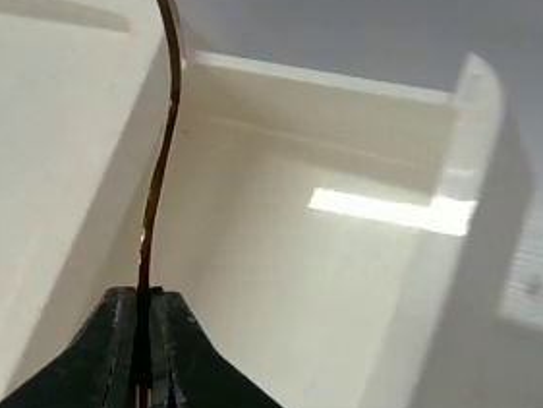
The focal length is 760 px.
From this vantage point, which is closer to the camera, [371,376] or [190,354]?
[190,354]

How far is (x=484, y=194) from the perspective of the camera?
25.7cm

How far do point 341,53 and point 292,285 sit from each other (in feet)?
0.860

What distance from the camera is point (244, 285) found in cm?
34.7

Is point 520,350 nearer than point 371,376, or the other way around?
point 371,376

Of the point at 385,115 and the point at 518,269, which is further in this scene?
the point at 518,269

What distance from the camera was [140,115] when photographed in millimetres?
293

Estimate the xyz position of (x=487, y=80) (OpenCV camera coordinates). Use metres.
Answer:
(0.069, -0.040, 0.260)

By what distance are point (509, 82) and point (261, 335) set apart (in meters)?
0.253

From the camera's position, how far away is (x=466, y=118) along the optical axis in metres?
0.258

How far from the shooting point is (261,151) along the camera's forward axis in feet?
1.173

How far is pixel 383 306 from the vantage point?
1.032 ft

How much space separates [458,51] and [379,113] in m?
0.251

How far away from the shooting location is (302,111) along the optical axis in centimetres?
31.4

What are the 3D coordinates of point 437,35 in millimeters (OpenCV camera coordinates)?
(107, -111, 525)

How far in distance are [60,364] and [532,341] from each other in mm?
382

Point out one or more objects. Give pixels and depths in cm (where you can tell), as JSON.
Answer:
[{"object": "utensil", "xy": [174, 68]}, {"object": "drawer", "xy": [304, 262], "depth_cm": 33.7}]

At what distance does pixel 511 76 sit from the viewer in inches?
19.47
